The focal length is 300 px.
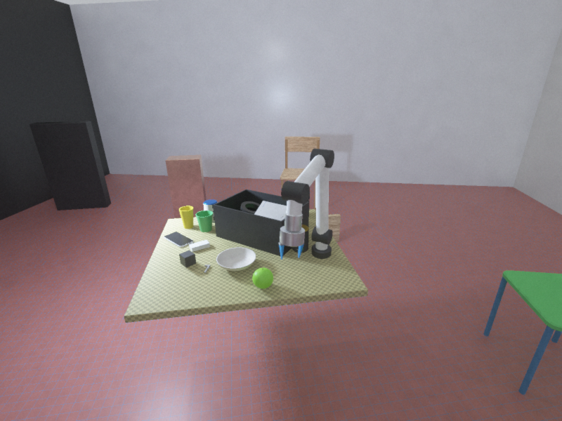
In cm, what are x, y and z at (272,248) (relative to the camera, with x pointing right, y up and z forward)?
(-3.6, -16.8, 133.1)

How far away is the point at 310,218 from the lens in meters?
1.685

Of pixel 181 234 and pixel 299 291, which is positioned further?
pixel 181 234

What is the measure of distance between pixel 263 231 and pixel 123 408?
44.24 inches

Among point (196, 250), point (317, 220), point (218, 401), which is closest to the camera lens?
point (317, 220)

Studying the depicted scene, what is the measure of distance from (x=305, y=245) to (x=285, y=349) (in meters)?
0.809

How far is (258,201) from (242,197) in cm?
9.2

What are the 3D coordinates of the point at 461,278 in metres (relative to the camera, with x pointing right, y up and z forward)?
(1.436, -0.544, 2.401)

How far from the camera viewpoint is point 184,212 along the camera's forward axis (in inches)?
60.35

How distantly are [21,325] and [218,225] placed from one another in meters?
1.647

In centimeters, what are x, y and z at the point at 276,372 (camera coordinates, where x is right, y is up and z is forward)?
(-2.5, -88.1, 164.6)

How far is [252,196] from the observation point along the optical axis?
63.86 inches

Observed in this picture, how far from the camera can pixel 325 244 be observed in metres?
1.294

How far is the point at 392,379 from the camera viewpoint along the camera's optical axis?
159.7 centimetres

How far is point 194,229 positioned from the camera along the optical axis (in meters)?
1.571

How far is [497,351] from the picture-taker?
1754mm

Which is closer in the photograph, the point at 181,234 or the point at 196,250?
the point at 196,250

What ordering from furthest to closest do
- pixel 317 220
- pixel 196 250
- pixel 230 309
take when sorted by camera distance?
pixel 196 250, pixel 317 220, pixel 230 309

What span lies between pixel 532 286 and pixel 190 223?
1811mm

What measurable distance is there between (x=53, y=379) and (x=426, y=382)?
1.981 metres

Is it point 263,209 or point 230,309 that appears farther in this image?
point 263,209

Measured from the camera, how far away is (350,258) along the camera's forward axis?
8.832 ft

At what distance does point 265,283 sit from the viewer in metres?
1.083
